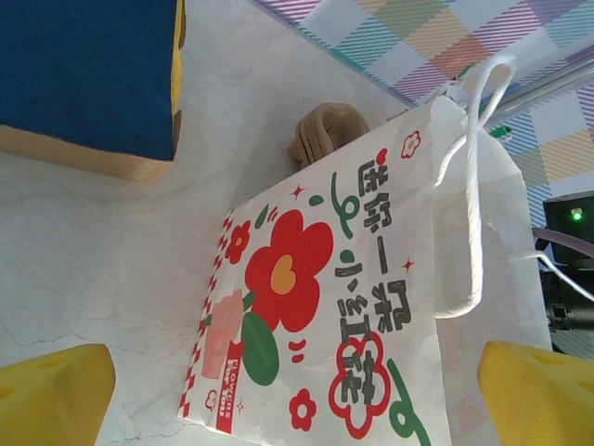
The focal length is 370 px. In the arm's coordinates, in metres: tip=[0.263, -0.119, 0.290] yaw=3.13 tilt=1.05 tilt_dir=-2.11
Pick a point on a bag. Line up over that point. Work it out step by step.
Bag: pixel (337, 273)
Where the gripper would land: (65, 370)
Gap right in the image ≈ 0.094 m
Gap up in the image ≈ 0.052 m
Image right, in the arm's axes = (cos(yaw), sin(yaw)) = (cos(3.13), sin(3.13)) = (-1.000, 0.012)
Image up, in the arm's axes = (-sin(yaw), cos(yaw)) = (-0.012, -1.000)
Move = gap right × image right + gap up × image up = 0.094 × (-1.000, 0.012) + 0.052 × (-0.012, -1.000) = (-0.095, -0.051) m
Target = tip + move = (0.263, -0.119) + (-0.095, -0.051) = (0.168, -0.170) m
Distance to move = √((-0.095)² + (-0.051)²) = 0.108 m
Lined up already (within 0.02 m)? 0.108 ≥ 0.02, so no
